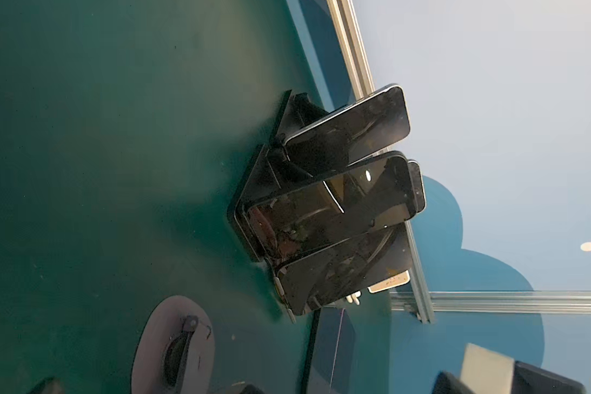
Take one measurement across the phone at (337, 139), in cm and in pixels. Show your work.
Actual size ≈ 13.8 cm
Edge pixels: (292, 161), (405, 107)
Size in pixels = √((405 − 292)² + (161 − 107)²) = 125 px
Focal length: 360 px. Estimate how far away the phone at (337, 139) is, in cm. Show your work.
Depth = focal length × actual size / size in pixels = 360 × 13.8 / 125 = 39.7 cm
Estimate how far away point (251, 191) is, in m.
0.36
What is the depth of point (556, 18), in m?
0.51
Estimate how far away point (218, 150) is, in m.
0.33
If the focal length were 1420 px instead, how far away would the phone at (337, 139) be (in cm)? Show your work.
Depth = focal length × actual size / size in pixels = 1420 × 13.8 / 125 = 156.8 cm
